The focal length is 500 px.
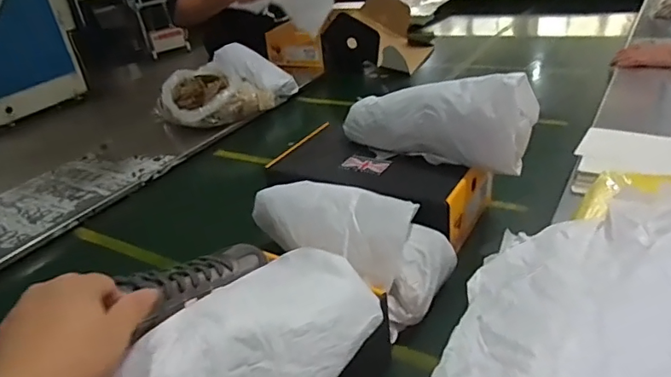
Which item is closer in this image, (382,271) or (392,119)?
(382,271)

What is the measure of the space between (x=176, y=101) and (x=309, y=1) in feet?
1.781

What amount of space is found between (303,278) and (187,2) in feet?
4.374

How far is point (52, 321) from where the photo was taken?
11.04 inches

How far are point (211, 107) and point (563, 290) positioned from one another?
955mm

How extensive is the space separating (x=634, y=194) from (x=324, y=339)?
39.5 cm

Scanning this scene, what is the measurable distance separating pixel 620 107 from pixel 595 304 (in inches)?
39.66

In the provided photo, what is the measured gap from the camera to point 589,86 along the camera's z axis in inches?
55.62

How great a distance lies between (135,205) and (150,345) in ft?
2.486

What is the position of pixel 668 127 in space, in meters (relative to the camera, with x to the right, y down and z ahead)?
(0.879, -0.162, 1.342)

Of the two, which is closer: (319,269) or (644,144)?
(319,269)

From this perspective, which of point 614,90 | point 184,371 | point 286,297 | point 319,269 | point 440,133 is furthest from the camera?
point 614,90

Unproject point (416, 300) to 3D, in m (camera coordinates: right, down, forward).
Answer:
(0.093, 0.129, 0.579)

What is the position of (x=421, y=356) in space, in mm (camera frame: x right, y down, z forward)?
(101, 197, 591)

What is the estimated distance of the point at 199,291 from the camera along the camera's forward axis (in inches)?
17.92

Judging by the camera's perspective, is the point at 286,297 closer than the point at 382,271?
Yes

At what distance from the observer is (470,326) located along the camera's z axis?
487 mm

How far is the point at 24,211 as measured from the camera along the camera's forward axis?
0.977m

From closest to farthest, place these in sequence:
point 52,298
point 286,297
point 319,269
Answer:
1. point 52,298
2. point 286,297
3. point 319,269

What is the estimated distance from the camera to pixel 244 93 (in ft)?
4.246

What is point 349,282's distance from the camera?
466 mm

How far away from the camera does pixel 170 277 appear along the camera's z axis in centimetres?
44.4

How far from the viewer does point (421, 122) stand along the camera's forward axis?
2.436ft
